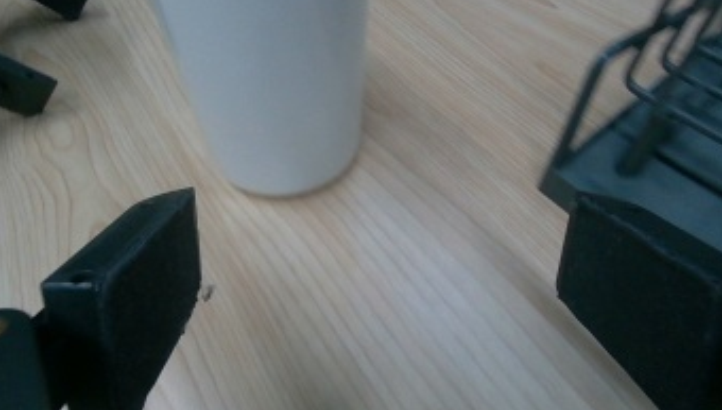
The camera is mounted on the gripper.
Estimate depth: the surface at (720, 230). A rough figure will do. 155 mm
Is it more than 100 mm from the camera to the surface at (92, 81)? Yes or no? yes
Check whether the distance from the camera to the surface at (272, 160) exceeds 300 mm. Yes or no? no
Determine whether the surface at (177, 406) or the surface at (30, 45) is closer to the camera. the surface at (177, 406)
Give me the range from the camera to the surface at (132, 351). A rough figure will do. 67 mm
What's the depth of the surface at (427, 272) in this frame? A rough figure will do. 164 mm
